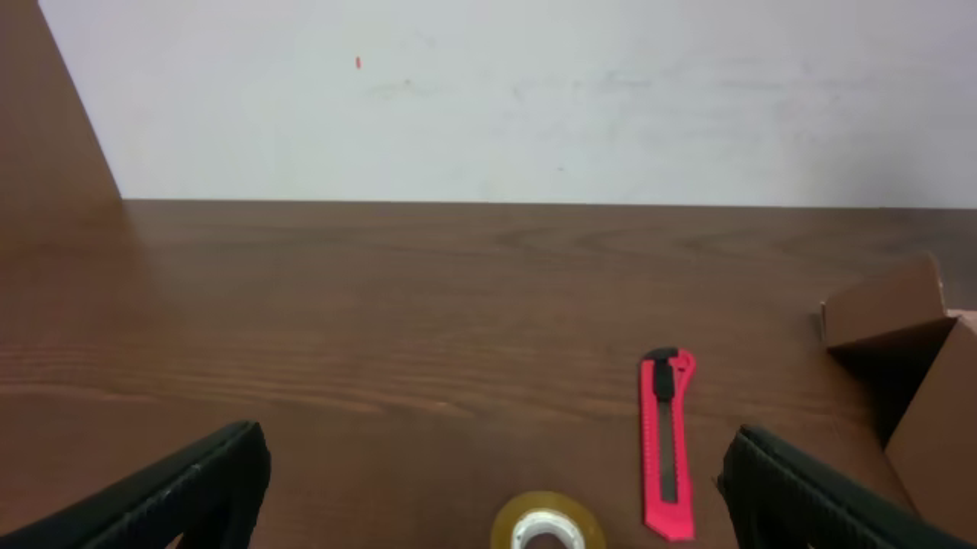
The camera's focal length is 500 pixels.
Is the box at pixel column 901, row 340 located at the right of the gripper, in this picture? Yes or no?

yes

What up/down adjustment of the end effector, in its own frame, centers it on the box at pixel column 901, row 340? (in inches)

Down by 3.6 in.

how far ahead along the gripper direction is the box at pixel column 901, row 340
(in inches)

About 6.9 in.

